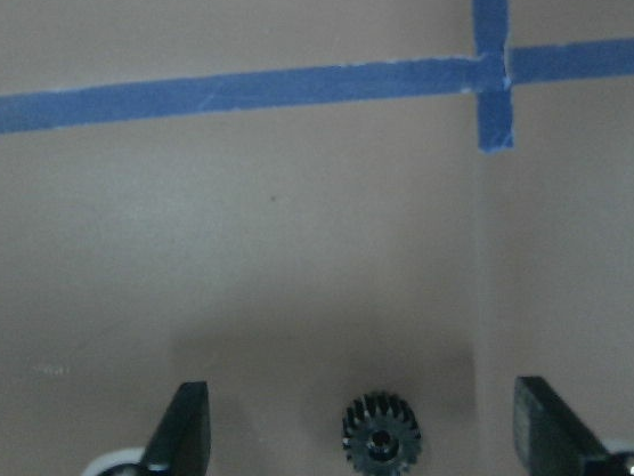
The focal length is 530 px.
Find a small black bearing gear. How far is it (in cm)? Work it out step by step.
Location: (380, 436)
Opposite edges: (342, 434), (420, 434)
Apparent size = 420 - 342 = 78 px
Physical size: about 2.2 cm
Depth = focal length * physical size / apparent size = 530 * 2.2 / 78 = 14.9 cm
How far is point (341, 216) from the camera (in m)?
0.15
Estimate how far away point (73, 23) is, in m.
0.14
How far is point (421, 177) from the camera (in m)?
0.15
